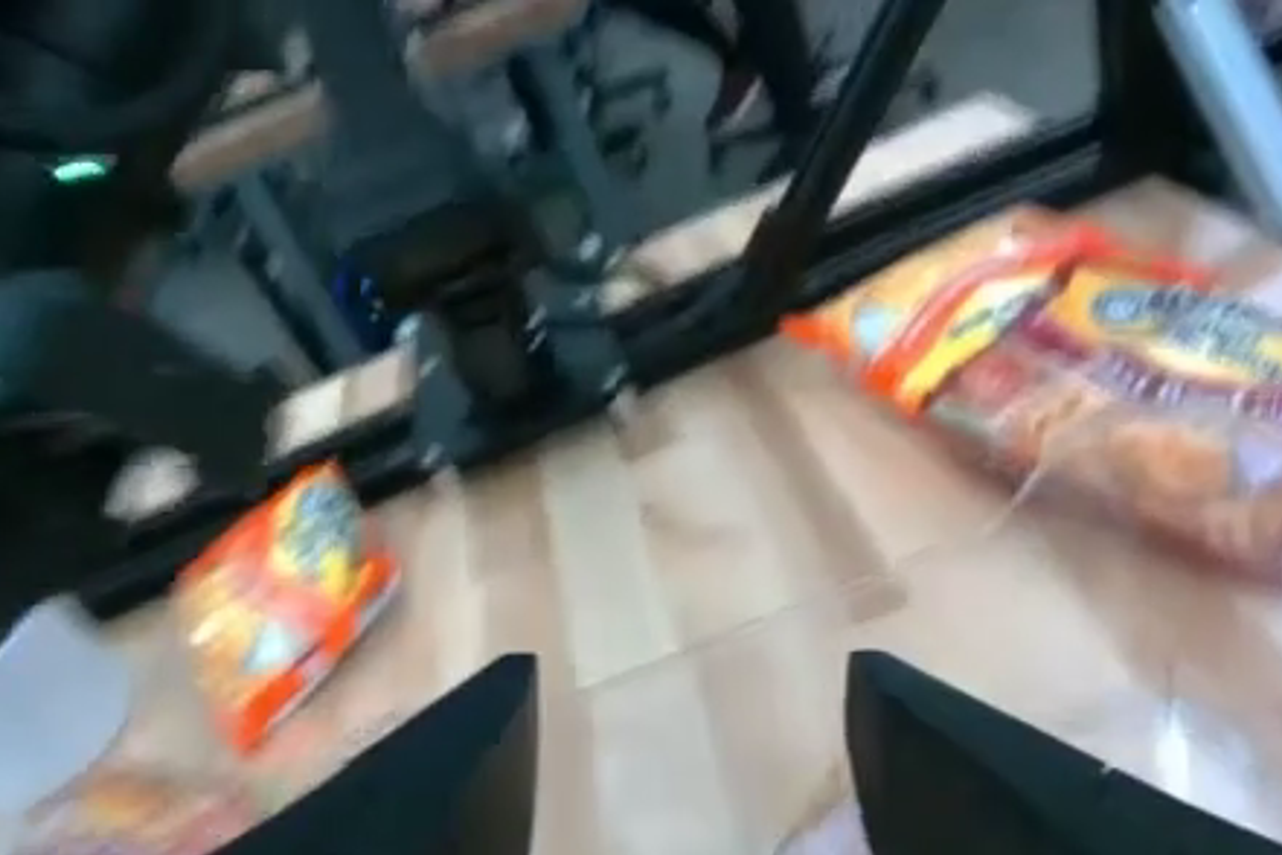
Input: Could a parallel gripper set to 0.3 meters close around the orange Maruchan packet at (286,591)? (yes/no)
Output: Yes
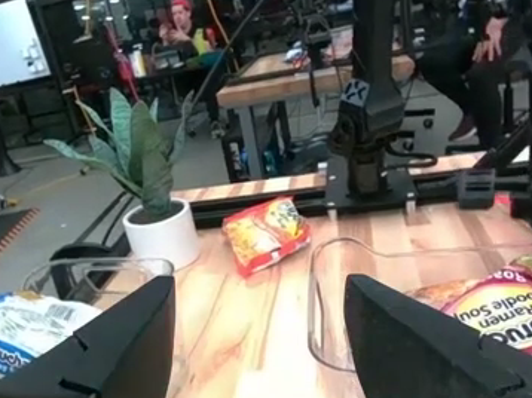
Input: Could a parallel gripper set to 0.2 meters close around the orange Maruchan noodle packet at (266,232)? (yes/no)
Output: Yes
